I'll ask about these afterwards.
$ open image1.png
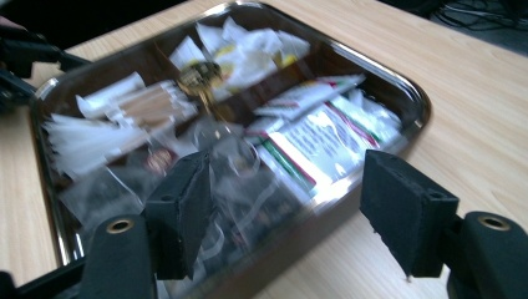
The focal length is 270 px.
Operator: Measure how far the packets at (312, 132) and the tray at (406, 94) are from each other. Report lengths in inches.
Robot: 3.1
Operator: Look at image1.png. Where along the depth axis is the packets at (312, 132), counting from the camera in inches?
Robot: 7.7
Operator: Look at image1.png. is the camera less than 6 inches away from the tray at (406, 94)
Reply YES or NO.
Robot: NO
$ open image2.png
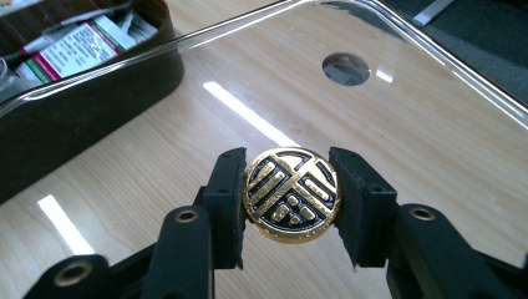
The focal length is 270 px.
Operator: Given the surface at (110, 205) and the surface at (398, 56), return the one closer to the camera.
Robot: surface at (110, 205)
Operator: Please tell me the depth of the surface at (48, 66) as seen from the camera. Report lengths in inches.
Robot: 8.2
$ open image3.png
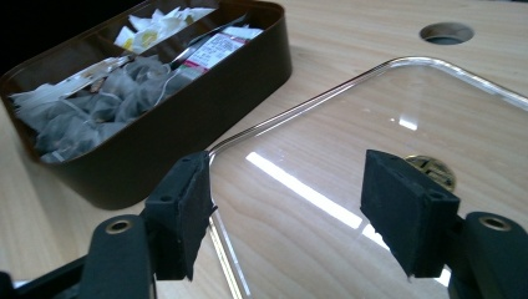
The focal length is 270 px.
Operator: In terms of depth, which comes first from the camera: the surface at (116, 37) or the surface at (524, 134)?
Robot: surface at (524, 134)
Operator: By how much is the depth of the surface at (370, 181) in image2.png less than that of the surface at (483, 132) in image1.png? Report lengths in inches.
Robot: 6.6
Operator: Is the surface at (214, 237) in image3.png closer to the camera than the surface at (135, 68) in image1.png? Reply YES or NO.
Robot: YES
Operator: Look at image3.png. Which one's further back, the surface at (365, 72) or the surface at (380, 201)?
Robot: surface at (365, 72)
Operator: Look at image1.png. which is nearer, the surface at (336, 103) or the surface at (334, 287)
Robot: surface at (334, 287)
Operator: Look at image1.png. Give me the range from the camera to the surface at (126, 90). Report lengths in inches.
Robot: 10.6
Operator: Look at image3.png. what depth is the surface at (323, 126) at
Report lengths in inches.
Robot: 9.3
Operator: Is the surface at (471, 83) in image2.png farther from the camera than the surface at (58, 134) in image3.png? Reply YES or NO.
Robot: YES
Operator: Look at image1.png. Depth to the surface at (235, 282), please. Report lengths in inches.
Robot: 5.3
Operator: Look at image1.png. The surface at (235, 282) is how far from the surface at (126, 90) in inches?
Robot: 8.7
